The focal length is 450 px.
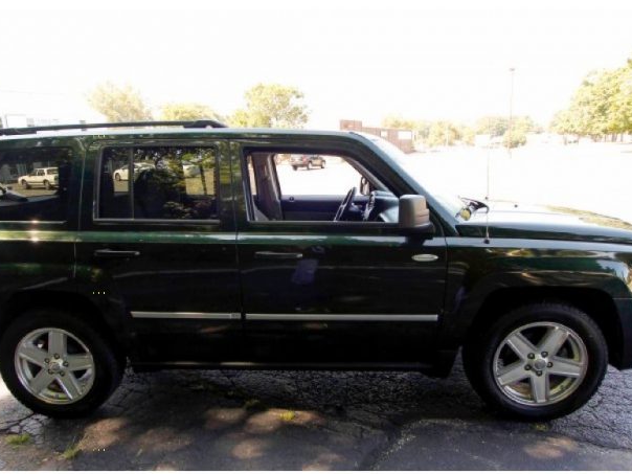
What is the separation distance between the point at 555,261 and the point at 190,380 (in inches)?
108

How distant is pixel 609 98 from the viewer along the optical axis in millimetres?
58067

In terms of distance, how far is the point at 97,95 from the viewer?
2180 inches

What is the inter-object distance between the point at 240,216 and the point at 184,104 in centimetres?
5616

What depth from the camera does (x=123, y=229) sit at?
2.84m

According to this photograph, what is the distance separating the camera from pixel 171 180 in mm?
2902

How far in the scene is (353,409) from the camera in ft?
10.2

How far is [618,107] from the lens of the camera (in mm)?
43613

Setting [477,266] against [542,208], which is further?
[542,208]

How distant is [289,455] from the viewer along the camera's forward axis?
104 inches

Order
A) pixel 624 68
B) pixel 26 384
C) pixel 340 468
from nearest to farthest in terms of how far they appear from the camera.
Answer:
pixel 340 468 < pixel 26 384 < pixel 624 68

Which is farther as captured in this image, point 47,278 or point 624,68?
point 624,68

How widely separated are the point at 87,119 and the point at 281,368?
44.6 m

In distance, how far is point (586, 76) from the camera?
73.5 meters

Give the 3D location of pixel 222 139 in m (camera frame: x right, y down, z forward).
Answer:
(-0.60, -0.62, 2.86)

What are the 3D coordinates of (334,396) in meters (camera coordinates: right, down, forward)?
(0.13, 1.17, 3.29)

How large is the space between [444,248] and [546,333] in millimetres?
893

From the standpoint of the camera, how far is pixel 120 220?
9.36 feet

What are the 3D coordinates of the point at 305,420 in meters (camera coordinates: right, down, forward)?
(-0.08, 1.23, 2.99)

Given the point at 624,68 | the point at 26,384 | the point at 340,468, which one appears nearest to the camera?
the point at 340,468

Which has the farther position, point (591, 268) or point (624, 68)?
point (624, 68)

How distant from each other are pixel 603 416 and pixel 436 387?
106 cm

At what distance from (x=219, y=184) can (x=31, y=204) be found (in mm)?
1296
